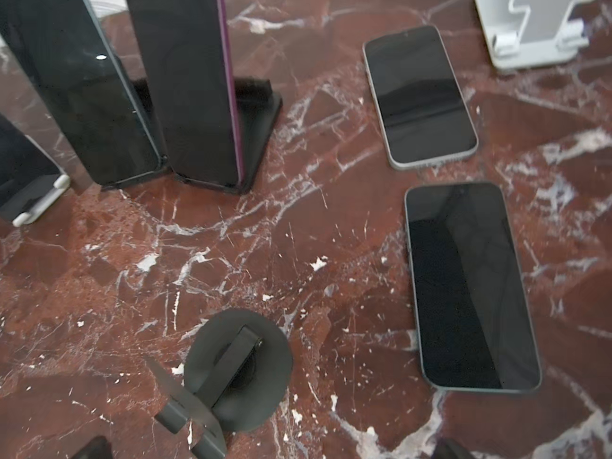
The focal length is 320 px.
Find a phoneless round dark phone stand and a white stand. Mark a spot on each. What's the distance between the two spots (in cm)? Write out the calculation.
Phoneless round dark phone stand: pixel (230, 394), depth ≈ 24.2 cm
White stand: pixel (523, 12), depth ≈ 27.4 cm
Difference in the image plane ≈ 38.5 cm
Depth difference = 27.4 − 24.2 = 3.2 cm
Straight-line distance = √(difference in the image plane² + depth difference²) = √(38.5² + 3.2²) = 38.6 cm
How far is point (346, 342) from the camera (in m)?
0.241
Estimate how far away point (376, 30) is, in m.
0.341
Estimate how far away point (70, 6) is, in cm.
22.8
